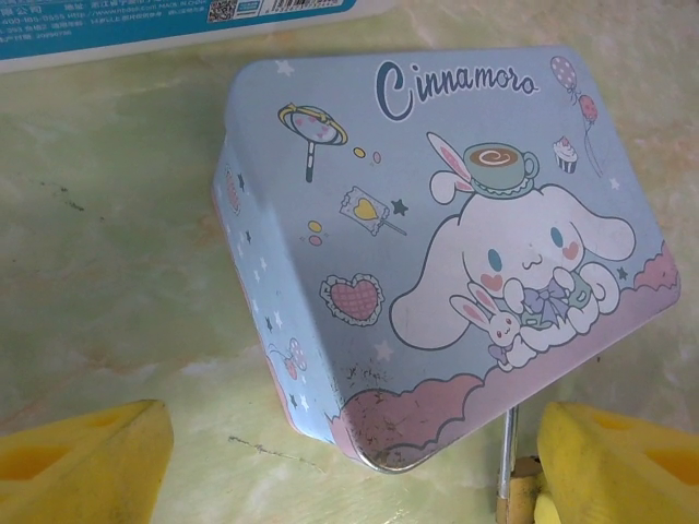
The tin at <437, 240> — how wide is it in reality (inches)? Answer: 5.0 inches
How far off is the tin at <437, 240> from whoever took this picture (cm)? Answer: 14.2 centimetres or so.
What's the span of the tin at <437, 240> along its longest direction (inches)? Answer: Somewhere around 7.2 inches.
